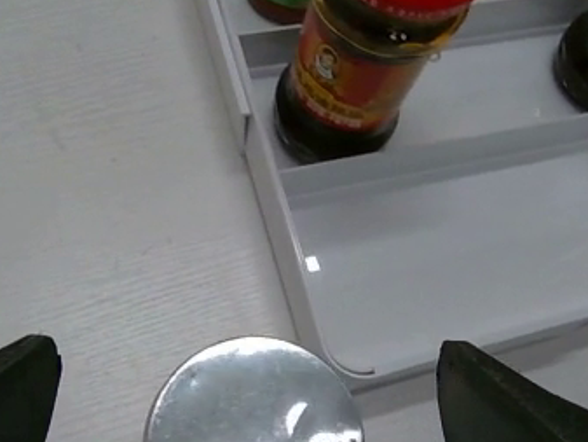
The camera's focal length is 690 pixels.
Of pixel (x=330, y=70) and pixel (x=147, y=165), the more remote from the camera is pixel (x=147, y=165).
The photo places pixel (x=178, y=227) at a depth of 35.3 cm.
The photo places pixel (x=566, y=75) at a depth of 41.4 cm.
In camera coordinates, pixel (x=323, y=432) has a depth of 17.7 cm.
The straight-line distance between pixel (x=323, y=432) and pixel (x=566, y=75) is 31.4 cm.
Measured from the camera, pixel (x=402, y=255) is 36.1 cm away.
